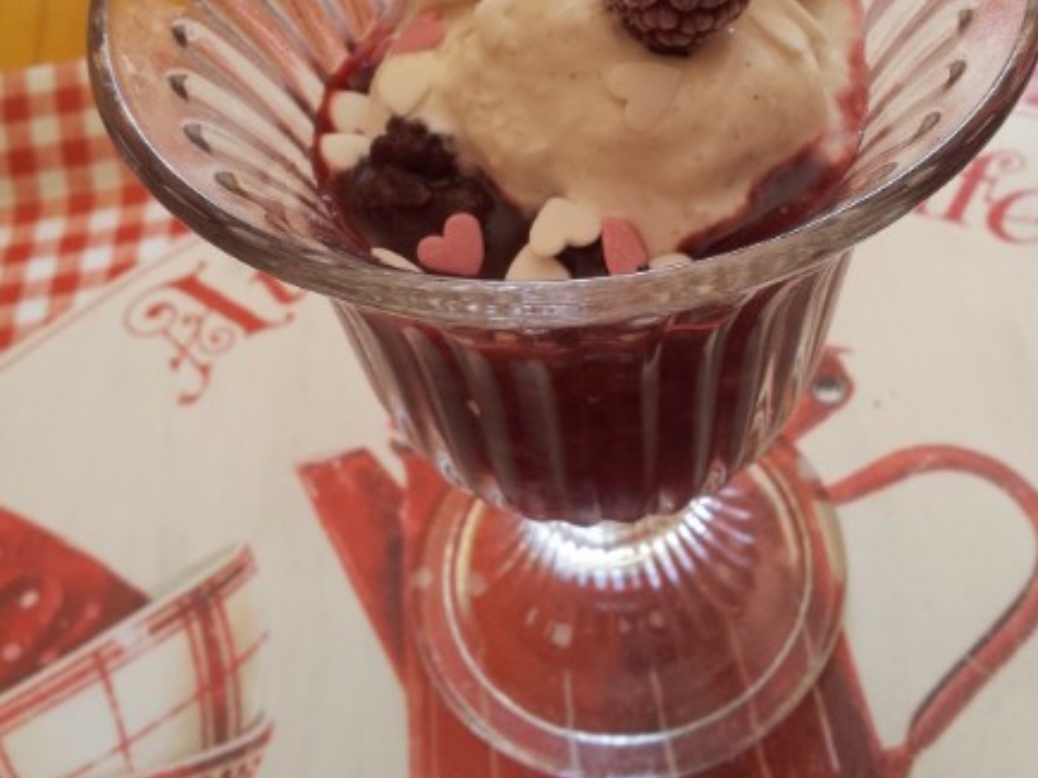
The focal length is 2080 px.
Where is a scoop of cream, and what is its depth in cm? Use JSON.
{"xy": [614, 89], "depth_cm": 22.2}
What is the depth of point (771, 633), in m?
0.275
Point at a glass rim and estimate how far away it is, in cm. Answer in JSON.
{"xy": [590, 289], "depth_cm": 20.3}
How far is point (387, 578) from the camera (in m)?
0.279
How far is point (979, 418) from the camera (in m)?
0.285
